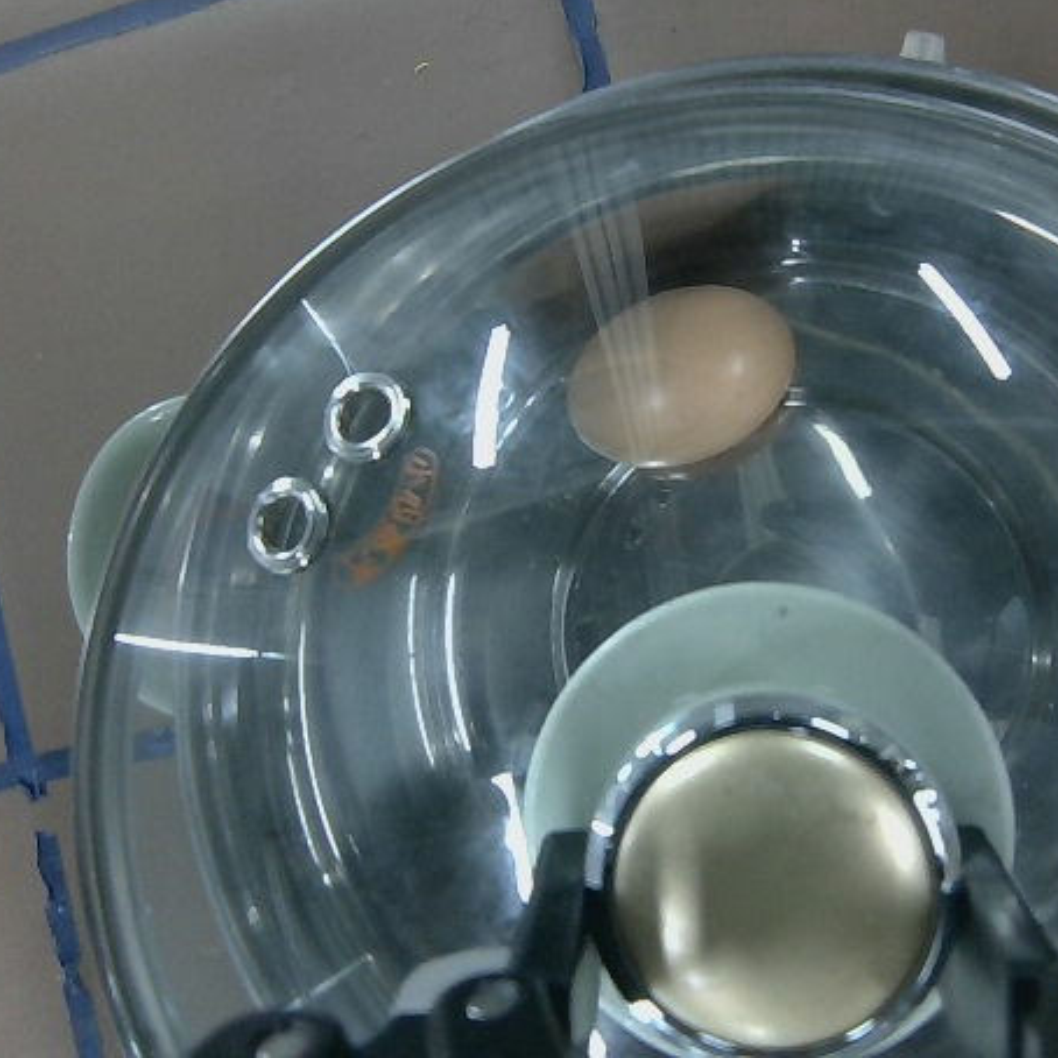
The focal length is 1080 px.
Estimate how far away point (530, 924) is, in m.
0.128
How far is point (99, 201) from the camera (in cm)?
35.9
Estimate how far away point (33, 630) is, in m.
0.362
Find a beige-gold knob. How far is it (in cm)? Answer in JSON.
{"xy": [774, 879], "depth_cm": 13.6}
